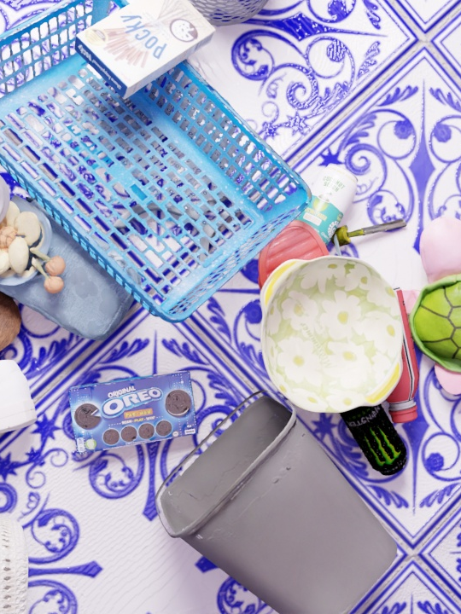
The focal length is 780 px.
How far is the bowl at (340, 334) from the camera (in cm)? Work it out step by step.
Edges: (329, 254), (329, 413)
True size across the line of sight ≈ 19.3 cm
Apparent size = 413 - 254 = 159 px
Distance from the camera = focal length · true size / apparent size = 780 · 19.3 / 159 = 94.7 cm
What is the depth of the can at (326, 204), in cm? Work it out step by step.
Edges: (345, 168), (313, 228)
True size across the line of sight ≈ 8.8 cm
Apparent size = √((345 - 313)² + (228 - 168)²) = 68 px
Distance from the camera = focal length · true size / apparent size = 780 · 8.8 / 68 = 100.9 cm
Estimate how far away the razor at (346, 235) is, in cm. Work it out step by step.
Edges: (332, 240), (406, 221)
True size across the line of sight ≈ 10.2 cm
Apparent size = √((406 - 332)² + (240 - 221)²) = 76 px
Distance from the camera = focal length · true size / apparent size = 780 · 10.2 / 76 = 104.7 cm
